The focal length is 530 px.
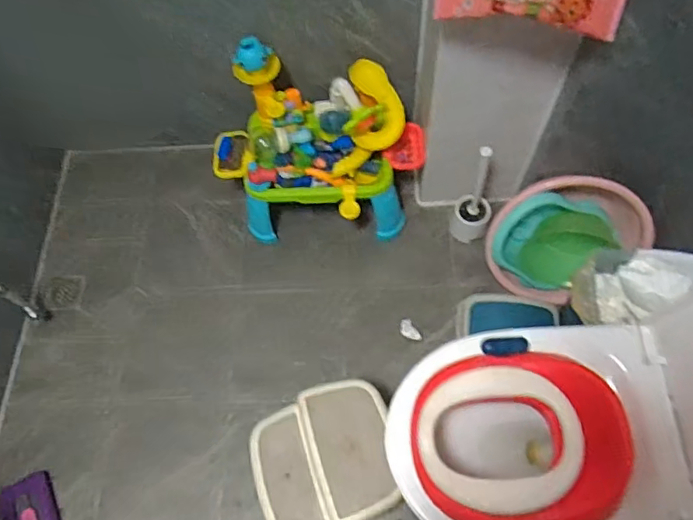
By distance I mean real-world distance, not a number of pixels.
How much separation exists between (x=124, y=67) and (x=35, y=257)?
1.811ft

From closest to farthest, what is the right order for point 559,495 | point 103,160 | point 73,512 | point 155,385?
point 559,495
point 73,512
point 155,385
point 103,160

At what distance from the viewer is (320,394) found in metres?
1.06

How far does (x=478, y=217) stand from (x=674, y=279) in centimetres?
46.0

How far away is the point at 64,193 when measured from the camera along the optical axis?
4.730 feet

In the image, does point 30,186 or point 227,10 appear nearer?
point 227,10

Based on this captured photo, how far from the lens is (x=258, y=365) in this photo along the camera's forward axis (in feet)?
4.39

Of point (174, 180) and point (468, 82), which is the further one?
point (174, 180)

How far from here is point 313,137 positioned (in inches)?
51.83

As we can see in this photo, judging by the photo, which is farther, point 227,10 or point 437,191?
point 437,191

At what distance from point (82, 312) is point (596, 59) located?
1291mm

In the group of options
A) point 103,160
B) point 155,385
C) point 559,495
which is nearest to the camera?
point 559,495

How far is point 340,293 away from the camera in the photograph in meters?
1.38

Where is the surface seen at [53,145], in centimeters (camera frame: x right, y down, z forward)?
(-78.1, -30.5, 141.6)

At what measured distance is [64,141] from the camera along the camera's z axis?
142.5 centimetres

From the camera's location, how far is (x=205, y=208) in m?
1.47

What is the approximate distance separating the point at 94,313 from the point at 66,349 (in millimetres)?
108

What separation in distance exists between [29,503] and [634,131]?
4.865 feet

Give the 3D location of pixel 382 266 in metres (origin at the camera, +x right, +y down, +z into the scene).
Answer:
(0.093, 0.017, 1.381)

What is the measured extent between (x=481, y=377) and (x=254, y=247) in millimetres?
778

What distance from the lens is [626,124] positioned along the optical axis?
1043mm

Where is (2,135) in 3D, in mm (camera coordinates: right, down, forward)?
(-840, -305, 1299)

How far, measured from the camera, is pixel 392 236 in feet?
4.59
